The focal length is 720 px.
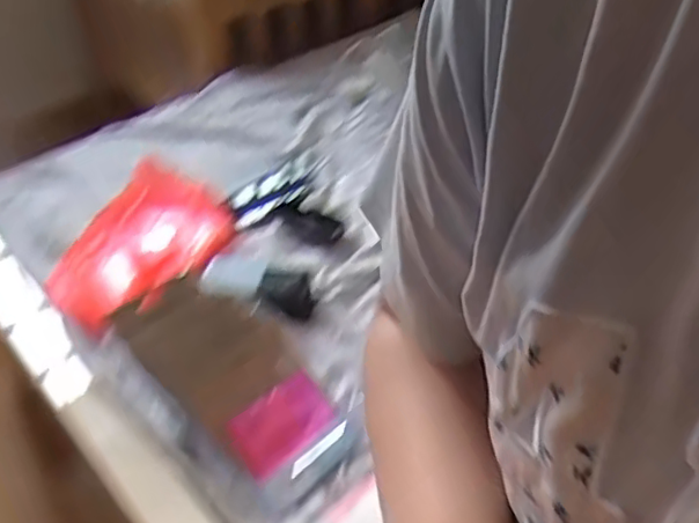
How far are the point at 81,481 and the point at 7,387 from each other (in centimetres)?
27.4

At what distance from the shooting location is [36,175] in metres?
1.146

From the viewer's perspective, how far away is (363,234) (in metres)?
0.973

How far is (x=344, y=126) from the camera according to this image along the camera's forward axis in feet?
3.931

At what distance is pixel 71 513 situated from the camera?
1.010m

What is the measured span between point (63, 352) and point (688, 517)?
271.9cm

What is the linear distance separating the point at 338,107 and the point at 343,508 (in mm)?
798

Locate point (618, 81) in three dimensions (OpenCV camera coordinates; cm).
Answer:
(8.7, -5.8, 23.2)

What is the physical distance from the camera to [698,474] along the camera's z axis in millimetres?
240

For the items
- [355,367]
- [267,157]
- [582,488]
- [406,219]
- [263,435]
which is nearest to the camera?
[582,488]

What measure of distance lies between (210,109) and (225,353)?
661mm

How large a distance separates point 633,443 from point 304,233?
2.503 feet

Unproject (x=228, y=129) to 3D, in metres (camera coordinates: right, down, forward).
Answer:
(-0.198, -0.217, 1.178)

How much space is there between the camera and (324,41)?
1.530 meters

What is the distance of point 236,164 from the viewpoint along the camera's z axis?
1.076 metres

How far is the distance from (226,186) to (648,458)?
33.67 inches

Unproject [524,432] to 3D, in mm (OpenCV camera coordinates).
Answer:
(71, 69, 292)

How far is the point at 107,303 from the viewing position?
878mm

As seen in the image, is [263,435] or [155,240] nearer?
[263,435]

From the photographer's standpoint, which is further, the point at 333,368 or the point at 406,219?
the point at 333,368

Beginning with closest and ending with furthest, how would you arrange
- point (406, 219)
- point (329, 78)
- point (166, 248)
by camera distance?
1. point (406, 219)
2. point (166, 248)
3. point (329, 78)

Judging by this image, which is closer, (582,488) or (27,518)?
(582,488)

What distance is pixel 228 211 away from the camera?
1.013 meters
